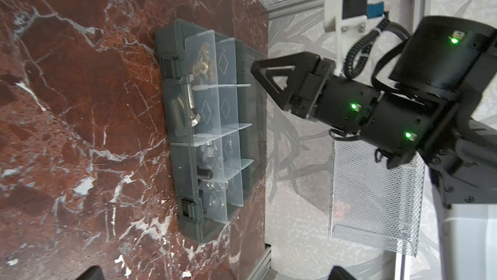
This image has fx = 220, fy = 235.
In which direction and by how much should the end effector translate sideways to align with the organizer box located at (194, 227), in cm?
left 3.5 centimetres
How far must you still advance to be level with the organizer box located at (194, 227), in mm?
192 millimetres
